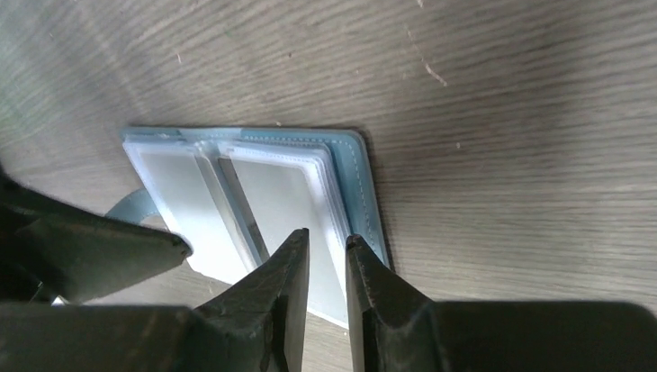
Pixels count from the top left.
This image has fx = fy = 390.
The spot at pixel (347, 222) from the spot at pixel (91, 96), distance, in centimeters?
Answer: Somewhere around 17 centimeters.
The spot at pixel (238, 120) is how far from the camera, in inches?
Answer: The depth is 6 inches.
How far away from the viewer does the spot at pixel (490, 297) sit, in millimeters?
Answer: Depth: 141 millimeters.
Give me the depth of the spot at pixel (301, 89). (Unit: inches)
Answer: 5 inches, roughly.
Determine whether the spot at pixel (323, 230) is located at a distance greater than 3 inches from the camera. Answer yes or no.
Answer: yes
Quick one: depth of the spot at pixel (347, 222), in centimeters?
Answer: About 15 centimeters from the camera.
